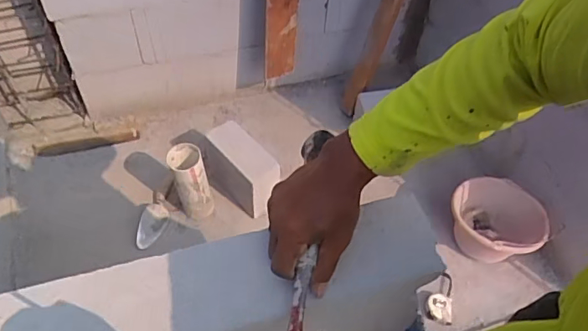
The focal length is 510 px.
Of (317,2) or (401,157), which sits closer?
(401,157)

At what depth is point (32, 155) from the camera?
169.4 cm

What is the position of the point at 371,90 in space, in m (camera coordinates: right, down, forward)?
(0.250, -0.244, 1.632)

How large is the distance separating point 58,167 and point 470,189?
126.7cm

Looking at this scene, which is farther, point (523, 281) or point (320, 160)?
point (523, 281)

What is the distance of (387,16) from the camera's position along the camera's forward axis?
147.7 cm

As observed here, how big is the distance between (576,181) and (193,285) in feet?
3.905

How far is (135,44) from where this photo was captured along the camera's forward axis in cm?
154.1

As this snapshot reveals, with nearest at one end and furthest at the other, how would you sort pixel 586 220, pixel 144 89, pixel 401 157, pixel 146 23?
pixel 401 157 < pixel 586 220 < pixel 146 23 < pixel 144 89

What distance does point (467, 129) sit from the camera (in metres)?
0.443

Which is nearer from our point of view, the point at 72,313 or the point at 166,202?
the point at 72,313

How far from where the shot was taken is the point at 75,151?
1.663m

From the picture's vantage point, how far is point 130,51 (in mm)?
1557

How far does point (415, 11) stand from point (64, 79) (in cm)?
117.1

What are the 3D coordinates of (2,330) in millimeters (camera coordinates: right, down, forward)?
(-270, 153, 467)

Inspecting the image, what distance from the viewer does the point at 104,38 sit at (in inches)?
59.82

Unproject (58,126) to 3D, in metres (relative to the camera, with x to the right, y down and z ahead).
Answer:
(-0.812, -0.133, 1.737)

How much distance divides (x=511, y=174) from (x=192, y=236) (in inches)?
36.24

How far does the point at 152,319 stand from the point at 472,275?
3.843 ft

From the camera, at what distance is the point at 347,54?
1776 millimetres

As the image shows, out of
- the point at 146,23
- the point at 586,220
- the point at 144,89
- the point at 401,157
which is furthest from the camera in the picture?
the point at 144,89

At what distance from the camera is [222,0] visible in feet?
4.795

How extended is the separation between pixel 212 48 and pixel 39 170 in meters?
0.681
